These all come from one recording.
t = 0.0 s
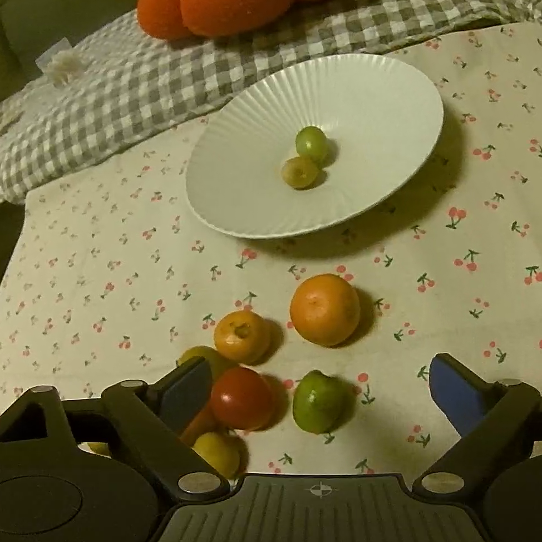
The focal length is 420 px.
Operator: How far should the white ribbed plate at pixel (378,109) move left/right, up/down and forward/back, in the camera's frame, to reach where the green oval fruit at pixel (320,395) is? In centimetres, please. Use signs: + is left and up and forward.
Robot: (5, -20, -12)
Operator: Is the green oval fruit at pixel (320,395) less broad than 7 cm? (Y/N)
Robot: Y
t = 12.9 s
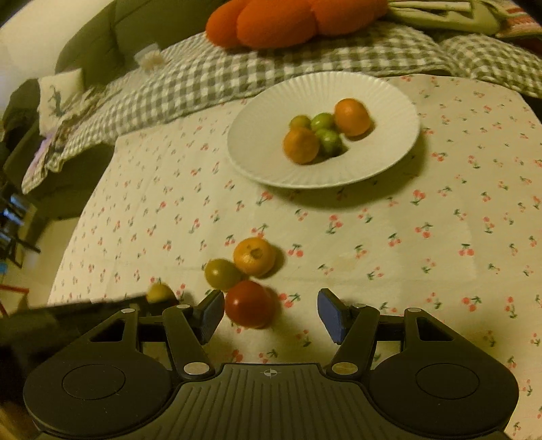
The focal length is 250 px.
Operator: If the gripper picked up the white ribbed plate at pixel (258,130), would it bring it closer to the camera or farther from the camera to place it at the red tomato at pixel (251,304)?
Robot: closer
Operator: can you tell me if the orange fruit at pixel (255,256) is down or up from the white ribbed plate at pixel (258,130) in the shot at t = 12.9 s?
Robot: down
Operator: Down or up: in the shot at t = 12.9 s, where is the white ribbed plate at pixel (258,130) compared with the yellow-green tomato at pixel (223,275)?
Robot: up
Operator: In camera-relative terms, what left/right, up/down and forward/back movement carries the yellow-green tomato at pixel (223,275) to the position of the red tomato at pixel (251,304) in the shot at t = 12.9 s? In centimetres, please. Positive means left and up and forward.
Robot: (-3, -2, -3)
